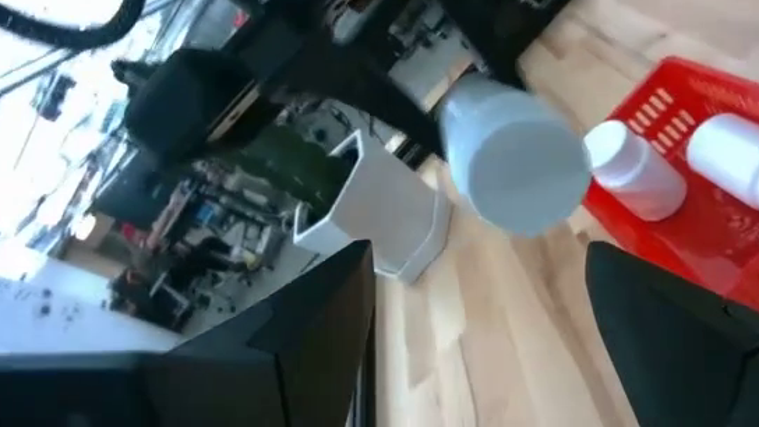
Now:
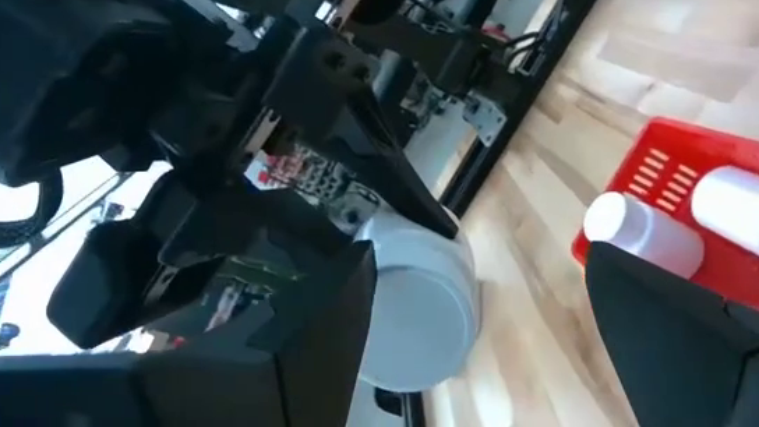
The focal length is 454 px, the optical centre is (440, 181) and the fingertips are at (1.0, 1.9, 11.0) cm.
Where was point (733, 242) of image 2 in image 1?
[719, 187]
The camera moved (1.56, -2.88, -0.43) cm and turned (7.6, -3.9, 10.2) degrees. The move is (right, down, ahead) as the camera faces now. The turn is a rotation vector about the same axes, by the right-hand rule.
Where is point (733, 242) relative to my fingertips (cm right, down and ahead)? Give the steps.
Match in image 1: (719, 187)
Lens distortion: small
With the camera's turn undone = (719, 187) rotated by (-7.6, 3.9, -10.2) degrees = (766, 194)
Shift in y = 194 - 242 = -48 px
Pixels from centre = 194 - 181 = 13 px
Depth = (focal length * move down - pixels from centre * move ahead) / shift = (454 * (-2.88) - 13 * (-0.43)) / (-48) = (-1307.52 - (-5.59)) / (-48) = -1301.93 / (-48) = 27.1 cm
Right of the camera: about 17.7 cm
Down from the camera: about 3.7 cm
Offset = (right, down, depth) - fingertips = (17.7, 3.7, 27.1) - (1.0, 1.9, 11.0) = (16.7, 1.8, 16.1) cm
Would closing now pinch that exact spot? no
